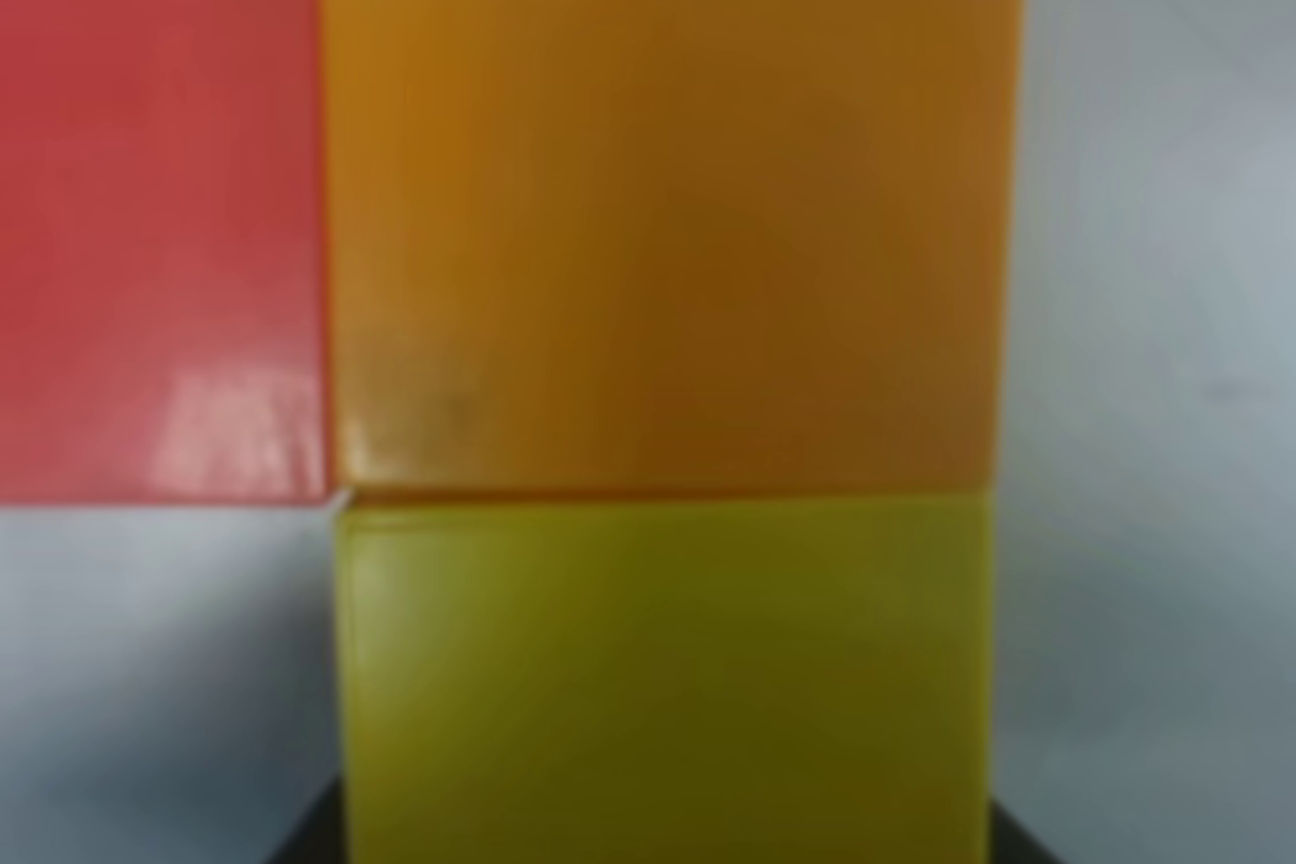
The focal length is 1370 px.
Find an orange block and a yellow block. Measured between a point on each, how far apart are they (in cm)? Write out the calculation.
Orange block: at (669, 213), depth ~ 8.5 cm
Yellow block: at (658, 762), depth ~ 8.8 cm
Difference in the image plane ~ 3.4 cm
Depth difference = 8.8 - 8.5 = 0.3 cm
Total distance = sqrt(difference in the image plane**2 + depth difference**2) = sqrt(3.4**2 + 0.3**2) = 3.4 cm
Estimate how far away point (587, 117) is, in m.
0.084
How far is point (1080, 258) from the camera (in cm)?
11.5
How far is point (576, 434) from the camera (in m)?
0.086
